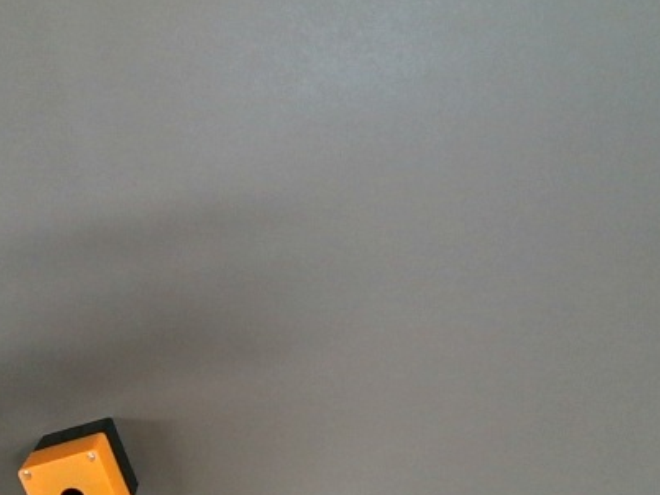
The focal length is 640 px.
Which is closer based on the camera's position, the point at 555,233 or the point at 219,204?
the point at 219,204

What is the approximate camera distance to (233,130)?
1.739 feet

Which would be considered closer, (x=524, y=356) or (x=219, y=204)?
(x=219, y=204)

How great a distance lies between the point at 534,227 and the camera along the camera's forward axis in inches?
22.66

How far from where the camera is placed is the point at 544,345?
1.963 ft

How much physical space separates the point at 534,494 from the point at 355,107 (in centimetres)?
40.9

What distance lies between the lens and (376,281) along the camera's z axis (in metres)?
0.569

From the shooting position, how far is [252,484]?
594 mm

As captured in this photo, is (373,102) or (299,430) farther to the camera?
(299,430)

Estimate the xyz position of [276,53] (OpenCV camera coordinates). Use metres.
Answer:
(-0.044, -0.157, 0.522)

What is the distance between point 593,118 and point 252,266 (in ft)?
1.025

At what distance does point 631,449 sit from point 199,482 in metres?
0.415

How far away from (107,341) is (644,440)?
515mm

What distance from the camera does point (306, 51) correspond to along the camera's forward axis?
52.5 centimetres

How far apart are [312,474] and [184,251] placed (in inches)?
9.73

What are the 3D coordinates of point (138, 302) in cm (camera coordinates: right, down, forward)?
(-17.0, 4.9, 54.8)

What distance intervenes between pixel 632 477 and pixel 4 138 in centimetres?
66.0

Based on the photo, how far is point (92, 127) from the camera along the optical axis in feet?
1.692

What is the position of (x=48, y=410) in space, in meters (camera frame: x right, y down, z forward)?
(-0.261, 0.152, 0.557)

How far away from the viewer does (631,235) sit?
587 millimetres

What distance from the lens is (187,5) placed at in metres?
0.507
